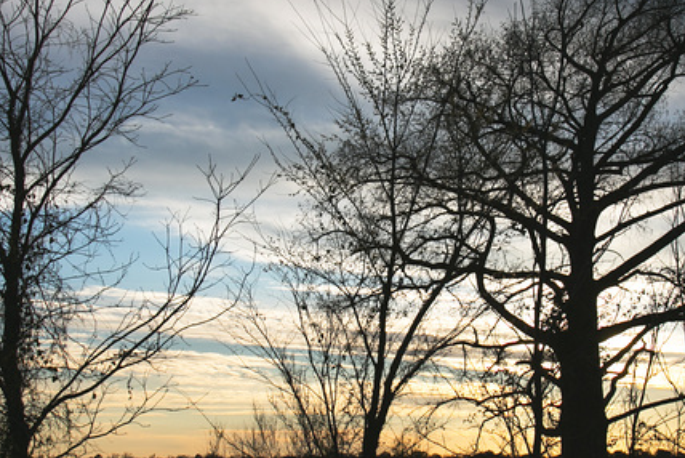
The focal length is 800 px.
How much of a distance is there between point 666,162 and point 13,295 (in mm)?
9765

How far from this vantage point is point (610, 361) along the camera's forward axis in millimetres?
10696

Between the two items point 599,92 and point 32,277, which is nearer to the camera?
point 32,277

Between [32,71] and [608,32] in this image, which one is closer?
[32,71]

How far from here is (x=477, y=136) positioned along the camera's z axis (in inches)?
320

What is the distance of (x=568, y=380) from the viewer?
10663 millimetres

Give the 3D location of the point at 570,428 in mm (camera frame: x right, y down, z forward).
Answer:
(3305, 2879, 11461)

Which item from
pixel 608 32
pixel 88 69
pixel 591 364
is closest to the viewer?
pixel 88 69

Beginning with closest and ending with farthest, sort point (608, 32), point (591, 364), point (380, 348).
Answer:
point (380, 348), point (591, 364), point (608, 32)

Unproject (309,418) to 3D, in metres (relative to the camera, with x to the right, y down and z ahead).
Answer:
(-0.32, 1.92, 8.22)

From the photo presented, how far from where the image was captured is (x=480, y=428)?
946 centimetres

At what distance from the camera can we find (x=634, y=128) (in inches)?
515

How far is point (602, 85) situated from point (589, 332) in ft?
15.4

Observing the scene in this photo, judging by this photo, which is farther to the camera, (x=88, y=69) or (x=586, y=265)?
(x=586, y=265)

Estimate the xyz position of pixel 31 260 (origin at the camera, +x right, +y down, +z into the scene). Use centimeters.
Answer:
(-322, 32, 860)

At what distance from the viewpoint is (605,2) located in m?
13.0

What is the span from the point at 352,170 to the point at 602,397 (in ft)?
19.6

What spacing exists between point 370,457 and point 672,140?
26.9ft

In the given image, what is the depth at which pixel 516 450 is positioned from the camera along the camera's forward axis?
31.3 feet

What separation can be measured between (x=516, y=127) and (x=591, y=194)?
5471 millimetres

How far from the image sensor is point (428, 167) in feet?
28.1

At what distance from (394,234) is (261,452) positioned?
345 cm

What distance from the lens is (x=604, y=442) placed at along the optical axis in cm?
1184
